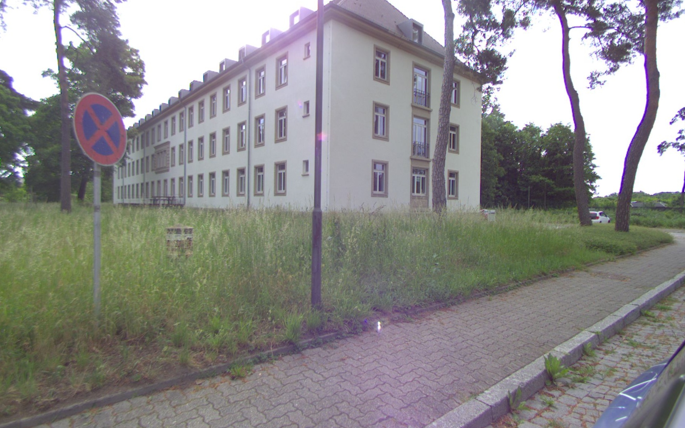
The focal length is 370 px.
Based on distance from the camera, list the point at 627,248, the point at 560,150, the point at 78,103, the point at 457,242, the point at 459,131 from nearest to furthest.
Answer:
the point at 78,103 → the point at 457,242 → the point at 627,248 → the point at 459,131 → the point at 560,150

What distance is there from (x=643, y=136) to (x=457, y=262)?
1428cm

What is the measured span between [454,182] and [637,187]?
14.1m

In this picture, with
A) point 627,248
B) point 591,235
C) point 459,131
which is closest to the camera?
point 627,248

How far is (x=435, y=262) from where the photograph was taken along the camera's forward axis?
18.2 feet

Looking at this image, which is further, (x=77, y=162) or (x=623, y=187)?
(x=77, y=162)

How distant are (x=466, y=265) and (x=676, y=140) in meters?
73.4

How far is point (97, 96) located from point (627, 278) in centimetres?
959

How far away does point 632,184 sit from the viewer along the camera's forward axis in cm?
1623

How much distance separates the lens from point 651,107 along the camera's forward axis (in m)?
15.5

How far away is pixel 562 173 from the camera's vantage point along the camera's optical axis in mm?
66104

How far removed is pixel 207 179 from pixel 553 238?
3094 cm

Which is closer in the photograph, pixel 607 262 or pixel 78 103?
pixel 78 103

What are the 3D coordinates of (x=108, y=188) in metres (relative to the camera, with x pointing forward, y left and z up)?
(77.07, 49.29, 5.25)

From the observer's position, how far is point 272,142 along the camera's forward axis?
25680mm

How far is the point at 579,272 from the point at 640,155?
36.9 feet

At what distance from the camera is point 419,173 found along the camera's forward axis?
26472mm

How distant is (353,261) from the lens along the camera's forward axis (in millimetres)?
5704

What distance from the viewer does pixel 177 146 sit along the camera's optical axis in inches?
1621

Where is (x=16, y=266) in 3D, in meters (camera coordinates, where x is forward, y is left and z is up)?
(3.48, 3.12, -0.48)

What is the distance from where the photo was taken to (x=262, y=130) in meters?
27.1

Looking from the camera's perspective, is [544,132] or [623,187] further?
[544,132]

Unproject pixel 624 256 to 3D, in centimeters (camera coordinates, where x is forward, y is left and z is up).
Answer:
(1103, -816, -119)
